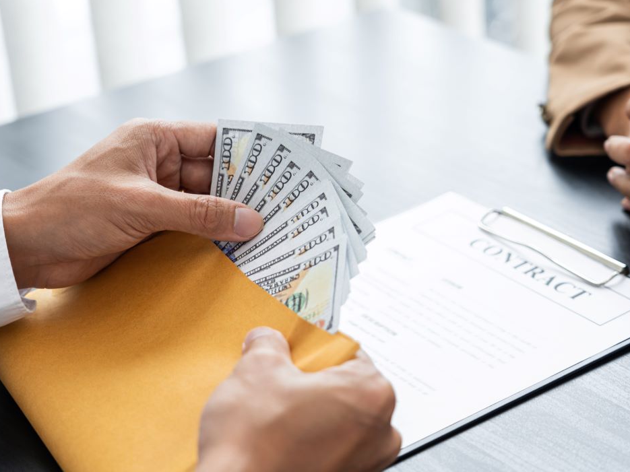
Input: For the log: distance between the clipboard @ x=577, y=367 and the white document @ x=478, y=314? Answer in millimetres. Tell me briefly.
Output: It's about 85 mm.
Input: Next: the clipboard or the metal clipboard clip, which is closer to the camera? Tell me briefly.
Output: The clipboard is closer to the camera.
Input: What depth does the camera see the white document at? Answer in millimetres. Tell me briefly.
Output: About 903 mm from the camera.
